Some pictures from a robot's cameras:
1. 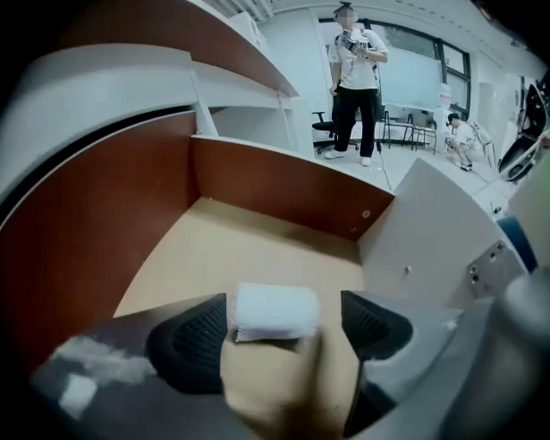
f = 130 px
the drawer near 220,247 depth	0.143 metres
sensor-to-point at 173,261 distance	0.122 metres
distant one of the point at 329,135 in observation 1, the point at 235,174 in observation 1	the point at 329,135 in observation 1
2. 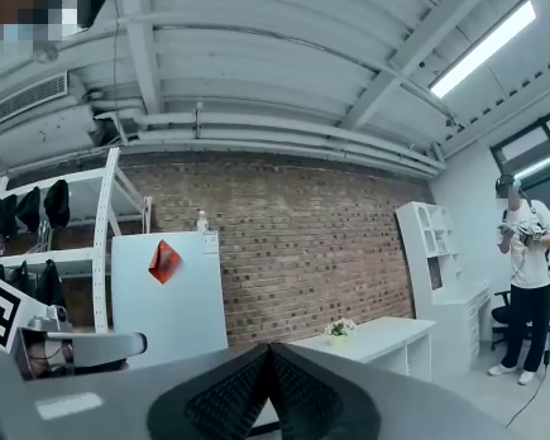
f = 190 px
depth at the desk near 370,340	1.077 metres
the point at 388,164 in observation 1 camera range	1.228 metres
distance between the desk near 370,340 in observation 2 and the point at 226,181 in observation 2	1.715 metres
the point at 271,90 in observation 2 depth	1.636 metres
